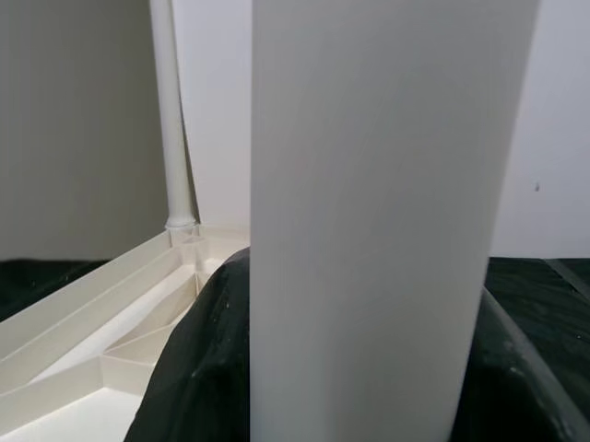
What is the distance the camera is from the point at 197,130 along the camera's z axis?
1.969 feet

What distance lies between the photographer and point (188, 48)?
565mm

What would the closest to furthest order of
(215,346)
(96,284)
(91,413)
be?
(215,346)
(91,413)
(96,284)

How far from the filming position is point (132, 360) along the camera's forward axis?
32.5cm

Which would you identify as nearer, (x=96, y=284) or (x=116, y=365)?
(x=116, y=365)

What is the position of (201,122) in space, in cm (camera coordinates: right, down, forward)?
(-15.0, -15.0, 59.5)

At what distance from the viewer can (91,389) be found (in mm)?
311

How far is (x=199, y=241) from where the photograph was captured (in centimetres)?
57.4

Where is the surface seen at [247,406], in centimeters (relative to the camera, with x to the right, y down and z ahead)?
(-0.8, 3.1, 6.0)

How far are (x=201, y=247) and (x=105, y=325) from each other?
18.1 cm

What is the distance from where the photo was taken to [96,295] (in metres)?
0.451

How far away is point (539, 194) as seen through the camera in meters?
0.498

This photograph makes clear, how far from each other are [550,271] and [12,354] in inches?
23.48

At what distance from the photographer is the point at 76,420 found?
11.28 inches

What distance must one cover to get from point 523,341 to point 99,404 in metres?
0.333

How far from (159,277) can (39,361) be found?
0.179m

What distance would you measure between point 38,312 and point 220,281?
42.6cm

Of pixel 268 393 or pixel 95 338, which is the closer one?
pixel 268 393

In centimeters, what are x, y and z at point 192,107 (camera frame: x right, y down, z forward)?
(-16.4, -17.2, 59.2)

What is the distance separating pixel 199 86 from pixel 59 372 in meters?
0.431

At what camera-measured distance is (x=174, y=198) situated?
62.2cm

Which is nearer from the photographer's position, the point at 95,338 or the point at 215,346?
the point at 215,346

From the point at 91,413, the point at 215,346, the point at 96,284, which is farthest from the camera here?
the point at 96,284
